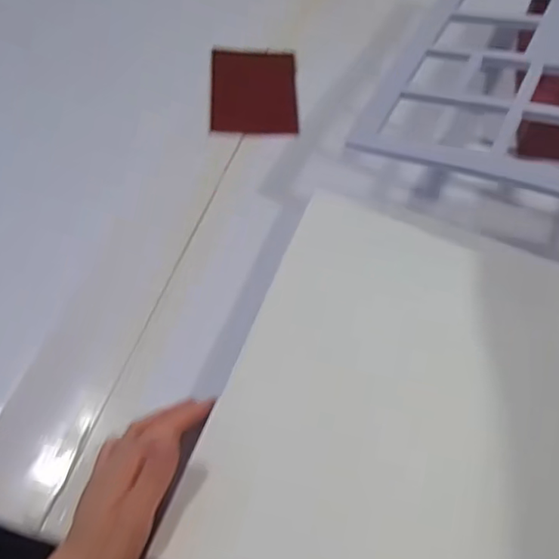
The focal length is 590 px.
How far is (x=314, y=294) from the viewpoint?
0.509m

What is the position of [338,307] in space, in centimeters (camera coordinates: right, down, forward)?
(5.2, 2.4, 50.8)

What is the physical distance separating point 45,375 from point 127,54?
480 mm

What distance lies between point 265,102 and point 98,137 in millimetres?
263

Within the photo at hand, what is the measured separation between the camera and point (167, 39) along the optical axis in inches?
32.23

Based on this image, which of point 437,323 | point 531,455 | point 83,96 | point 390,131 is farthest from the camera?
point 83,96

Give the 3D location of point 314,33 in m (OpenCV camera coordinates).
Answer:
(0.045, -0.311, 0.735)

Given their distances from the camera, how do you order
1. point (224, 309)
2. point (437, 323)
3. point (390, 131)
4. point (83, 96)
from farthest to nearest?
1. point (83, 96)
2. point (390, 131)
3. point (224, 309)
4. point (437, 323)

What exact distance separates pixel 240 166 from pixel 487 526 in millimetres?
421

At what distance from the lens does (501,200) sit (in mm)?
601

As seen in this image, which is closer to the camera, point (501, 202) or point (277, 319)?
point (277, 319)

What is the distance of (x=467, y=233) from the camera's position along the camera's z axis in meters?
0.552

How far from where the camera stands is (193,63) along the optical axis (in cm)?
82.5

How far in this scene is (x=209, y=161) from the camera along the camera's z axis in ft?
2.113

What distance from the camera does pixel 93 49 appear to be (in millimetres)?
779

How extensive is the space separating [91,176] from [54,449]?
1.492ft

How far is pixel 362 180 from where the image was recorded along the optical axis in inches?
24.74

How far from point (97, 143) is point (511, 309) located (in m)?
0.595

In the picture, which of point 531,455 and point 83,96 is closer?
point 531,455

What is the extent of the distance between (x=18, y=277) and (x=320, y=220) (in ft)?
1.648

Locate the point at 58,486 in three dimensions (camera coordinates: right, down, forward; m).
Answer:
(-0.166, 0.156, 0.472)

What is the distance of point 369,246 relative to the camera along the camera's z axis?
0.540 meters
